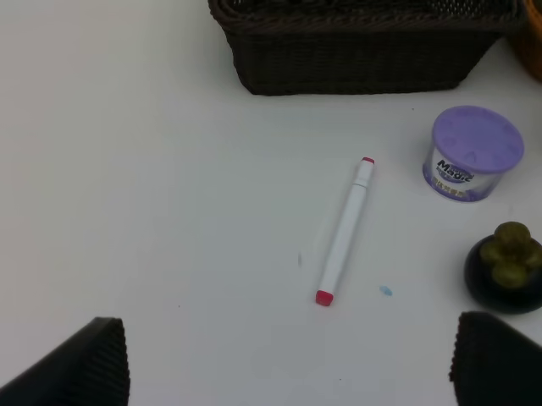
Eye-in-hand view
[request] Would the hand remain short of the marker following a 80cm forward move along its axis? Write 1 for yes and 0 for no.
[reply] 0
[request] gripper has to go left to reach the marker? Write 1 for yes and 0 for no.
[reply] 0
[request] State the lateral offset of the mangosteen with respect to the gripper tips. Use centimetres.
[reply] 21.0cm right
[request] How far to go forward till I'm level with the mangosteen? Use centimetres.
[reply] 31.1cm
